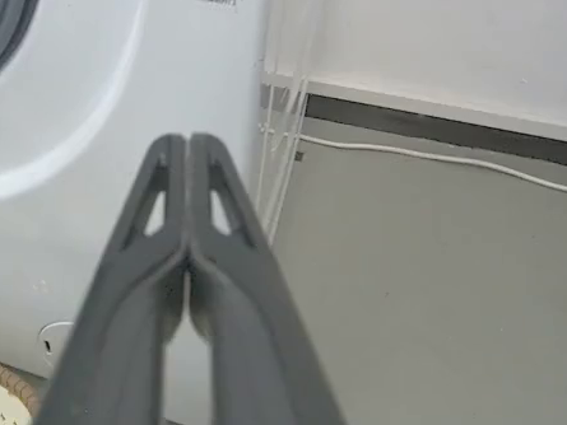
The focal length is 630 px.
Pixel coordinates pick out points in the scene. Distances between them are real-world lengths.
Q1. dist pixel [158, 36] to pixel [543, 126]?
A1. 71.2 cm

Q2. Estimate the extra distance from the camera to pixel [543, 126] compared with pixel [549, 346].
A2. 15.8 cm

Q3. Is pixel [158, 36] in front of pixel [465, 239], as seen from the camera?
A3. yes

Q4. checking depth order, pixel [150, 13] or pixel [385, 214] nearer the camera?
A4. pixel [150, 13]

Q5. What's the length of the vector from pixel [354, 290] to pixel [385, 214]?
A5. 13.4 cm

